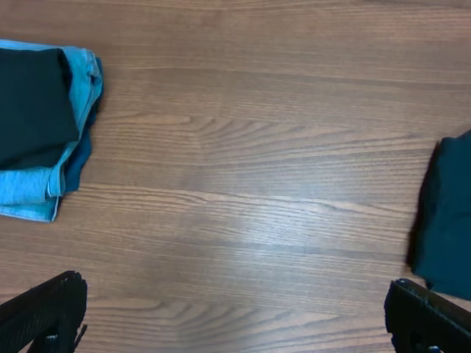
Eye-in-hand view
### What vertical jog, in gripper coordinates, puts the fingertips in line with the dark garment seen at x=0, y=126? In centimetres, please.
down by 4.4 centimetres

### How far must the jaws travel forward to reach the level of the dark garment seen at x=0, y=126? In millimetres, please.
approx. 311 millimetres

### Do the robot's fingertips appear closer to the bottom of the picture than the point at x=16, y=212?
yes

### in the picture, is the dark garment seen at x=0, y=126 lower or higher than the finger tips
higher

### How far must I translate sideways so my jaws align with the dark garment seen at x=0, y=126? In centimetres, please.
left by 29.8 centimetres

